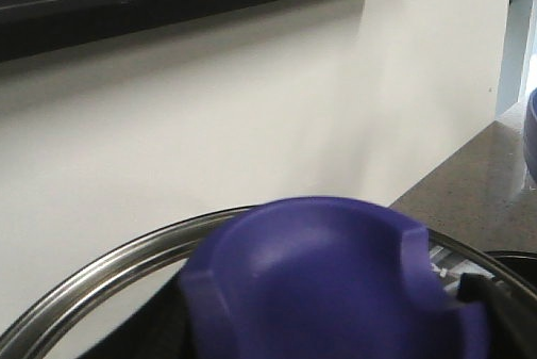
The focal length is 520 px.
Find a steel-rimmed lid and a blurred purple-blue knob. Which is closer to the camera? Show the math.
Steel-rimmed lid: at (89, 280), depth ≈ 16.5 cm
Blurred purple-blue knob: at (334, 312), depth ≈ 9.9 cm
Comparison: 9.9 < 16.5
Answer: blurred purple-blue knob
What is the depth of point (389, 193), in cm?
66.5
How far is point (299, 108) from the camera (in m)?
0.473
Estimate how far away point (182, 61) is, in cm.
35.7
